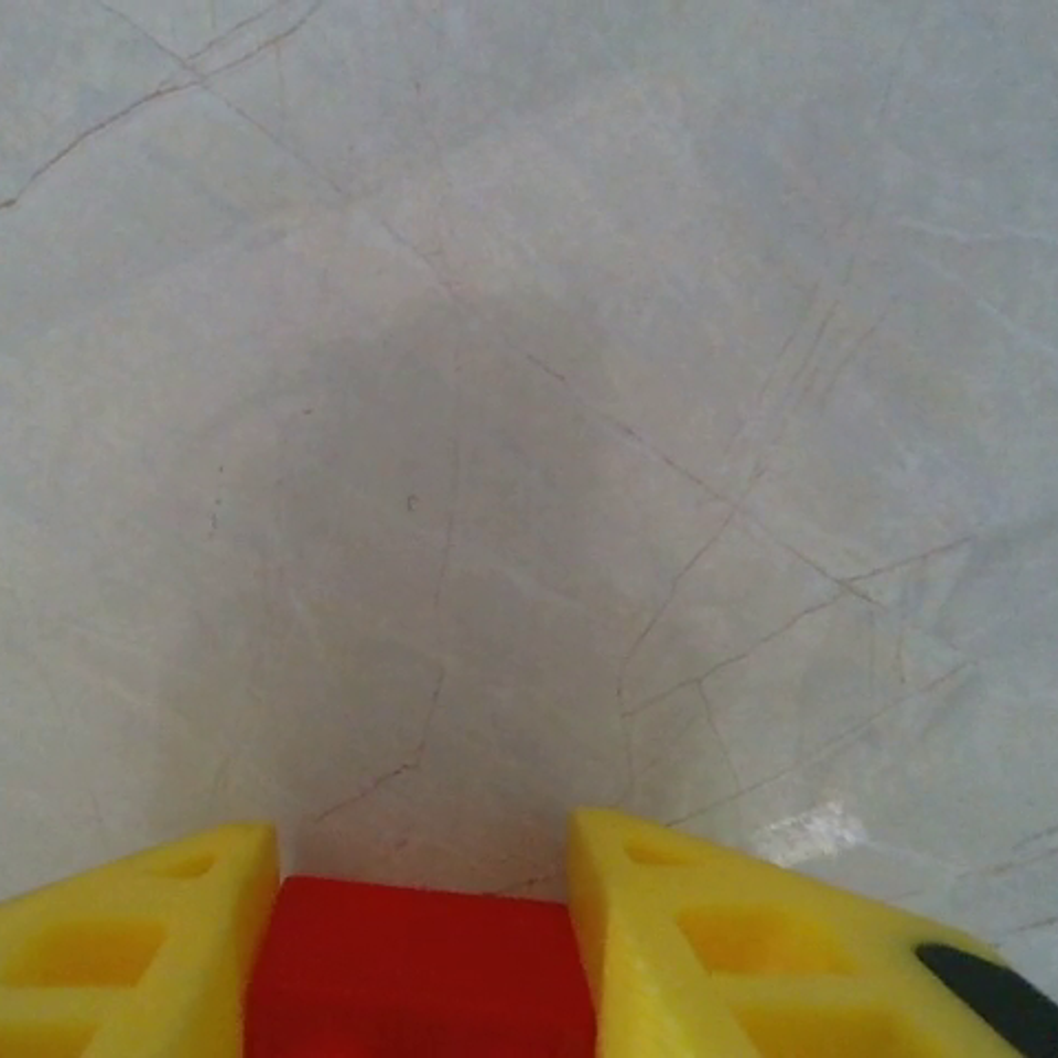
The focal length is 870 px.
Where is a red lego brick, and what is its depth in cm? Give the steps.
Position in the image: (417, 970)
Opposite edges: (256, 967), (580, 967)
Apparent span = 580 − 256 = 324 px
Actual span ≈ 3.1 cm
Distance = focal length × actual span / apparent span = 870 × 3.1 / 324 = 8.3 cm
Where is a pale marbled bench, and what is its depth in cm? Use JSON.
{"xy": [413, 331], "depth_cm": 8.6}
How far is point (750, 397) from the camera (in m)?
0.085
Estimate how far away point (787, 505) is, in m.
0.086
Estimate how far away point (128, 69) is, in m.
0.083
